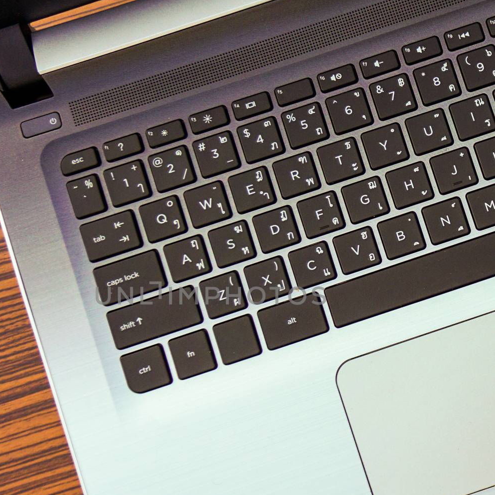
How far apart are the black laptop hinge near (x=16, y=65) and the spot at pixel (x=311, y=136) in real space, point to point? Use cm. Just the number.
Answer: 12.2
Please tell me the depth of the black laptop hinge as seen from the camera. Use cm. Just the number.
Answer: 34.4
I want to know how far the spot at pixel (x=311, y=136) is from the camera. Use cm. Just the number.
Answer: 34.5
